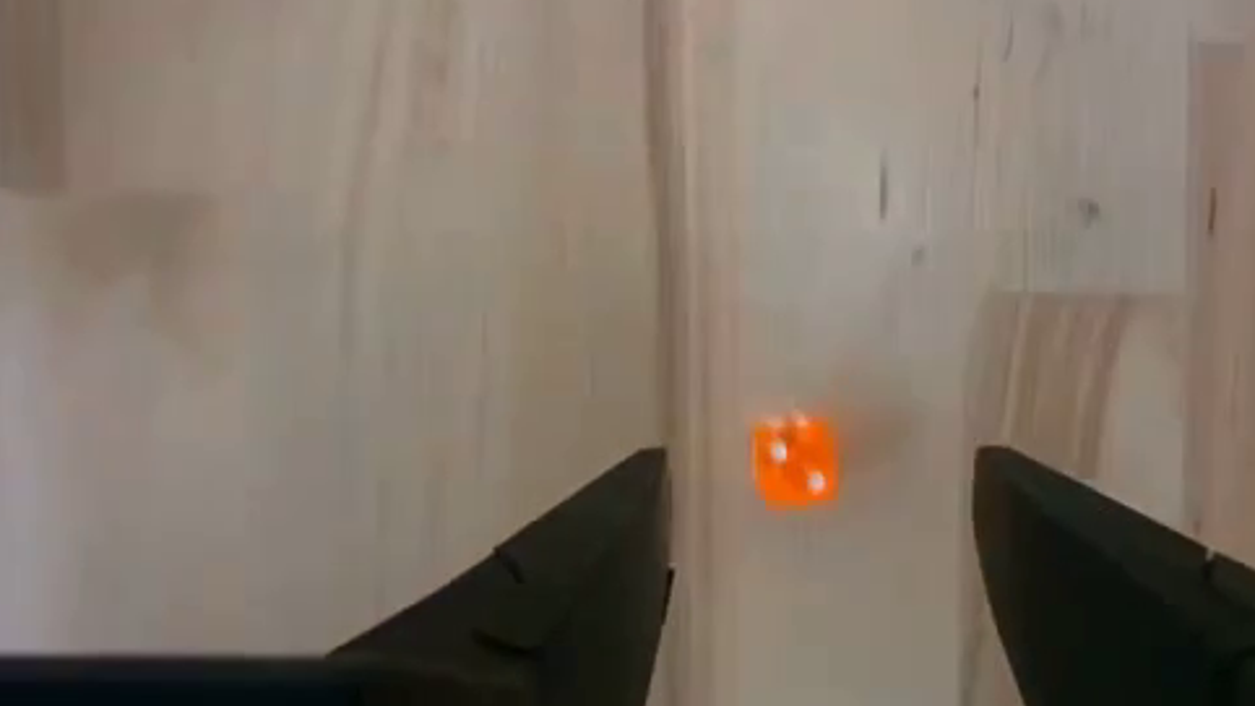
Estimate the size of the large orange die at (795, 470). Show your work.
Real size ~ 1.7 cm
Edges: (795, 415), (795, 506)
Apparent size = 506 - 415 = 91 px
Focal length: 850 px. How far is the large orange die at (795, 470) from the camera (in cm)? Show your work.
Distance = focal length * real size / apparent size = 850 * 1.7 / 91 = 15.9 cm
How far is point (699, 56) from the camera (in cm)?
15.4
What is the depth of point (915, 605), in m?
0.159
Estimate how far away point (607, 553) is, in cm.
7.4
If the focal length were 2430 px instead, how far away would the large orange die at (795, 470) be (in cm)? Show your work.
Distance = focal length * real size / apparent size = 2430 * 1.7 / 91 = 45.4 cm
